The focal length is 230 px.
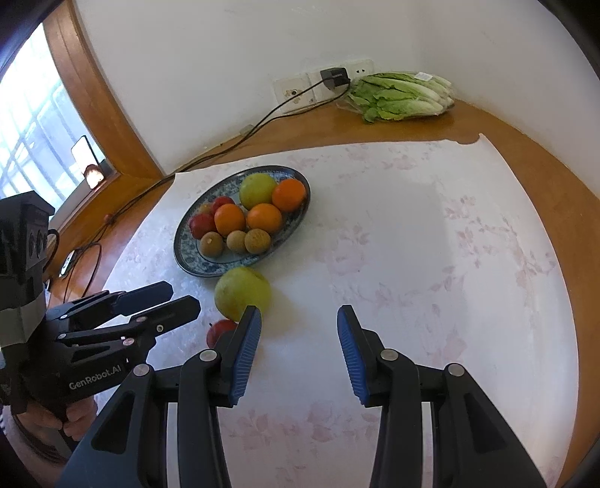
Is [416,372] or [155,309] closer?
[416,372]

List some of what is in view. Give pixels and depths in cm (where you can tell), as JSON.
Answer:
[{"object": "table", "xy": [499, 124]}, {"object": "wood-framed window", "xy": [34, 124]}, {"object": "black plug", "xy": [335, 78], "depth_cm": 38.7}]

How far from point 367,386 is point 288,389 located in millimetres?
100

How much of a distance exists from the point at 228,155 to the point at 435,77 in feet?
1.523

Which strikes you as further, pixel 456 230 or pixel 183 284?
pixel 183 284

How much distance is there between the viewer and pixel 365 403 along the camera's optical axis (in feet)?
0.215

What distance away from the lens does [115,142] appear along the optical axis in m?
0.365

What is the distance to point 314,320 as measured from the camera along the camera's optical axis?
176 mm

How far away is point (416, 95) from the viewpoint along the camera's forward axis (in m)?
0.302

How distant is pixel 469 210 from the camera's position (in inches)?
7.32

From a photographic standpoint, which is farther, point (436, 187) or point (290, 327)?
point (436, 187)

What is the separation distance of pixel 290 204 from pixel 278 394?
16.9cm

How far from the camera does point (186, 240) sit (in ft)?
0.872

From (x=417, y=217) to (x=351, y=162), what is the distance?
13.0 centimetres

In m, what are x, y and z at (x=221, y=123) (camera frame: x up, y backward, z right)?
(0.303, -0.461, -0.182)

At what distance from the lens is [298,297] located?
0.627 ft

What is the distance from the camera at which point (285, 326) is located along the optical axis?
179 millimetres

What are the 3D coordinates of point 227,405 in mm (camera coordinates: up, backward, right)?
(-52, -64, -25)
